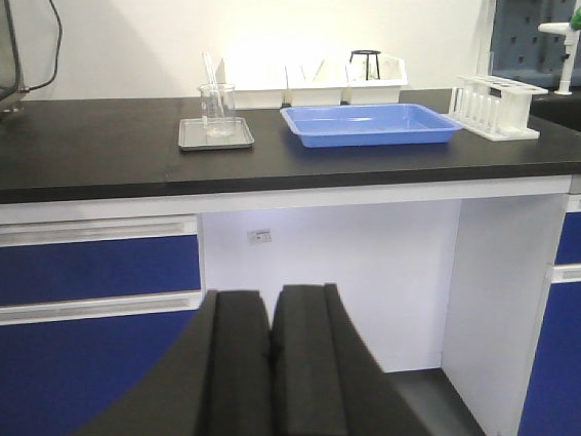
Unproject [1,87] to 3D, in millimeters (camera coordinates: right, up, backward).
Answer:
(-683, 308, -1163)

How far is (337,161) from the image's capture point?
88.0cm

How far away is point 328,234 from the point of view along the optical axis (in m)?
1.28

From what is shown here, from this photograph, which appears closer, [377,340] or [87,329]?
[87,329]

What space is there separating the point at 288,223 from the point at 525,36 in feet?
3.03

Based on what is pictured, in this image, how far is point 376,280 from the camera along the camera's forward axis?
1.36m

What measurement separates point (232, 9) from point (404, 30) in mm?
504

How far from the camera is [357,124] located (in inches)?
44.78

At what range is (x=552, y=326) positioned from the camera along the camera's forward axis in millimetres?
1046

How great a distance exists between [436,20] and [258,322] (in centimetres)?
156.3

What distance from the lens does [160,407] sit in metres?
0.07

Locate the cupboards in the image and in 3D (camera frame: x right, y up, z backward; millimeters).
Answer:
(76, 271), at (-356, -89, -833)

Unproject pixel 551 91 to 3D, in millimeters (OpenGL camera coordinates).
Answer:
(748, 363, -1478)

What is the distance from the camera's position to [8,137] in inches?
39.76

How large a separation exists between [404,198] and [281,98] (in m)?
0.54

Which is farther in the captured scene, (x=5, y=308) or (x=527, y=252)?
(x=527, y=252)

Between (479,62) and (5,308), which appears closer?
(5,308)

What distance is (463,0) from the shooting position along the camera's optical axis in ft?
4.83
